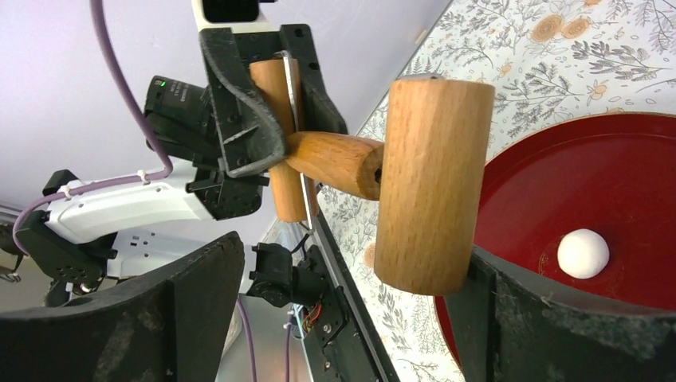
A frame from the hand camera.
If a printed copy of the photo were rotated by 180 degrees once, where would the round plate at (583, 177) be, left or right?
Left.
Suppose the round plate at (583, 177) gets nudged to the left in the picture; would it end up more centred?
Yes.
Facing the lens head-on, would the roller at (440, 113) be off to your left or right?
Left.
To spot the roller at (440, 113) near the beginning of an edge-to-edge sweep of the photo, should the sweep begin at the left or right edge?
Right.
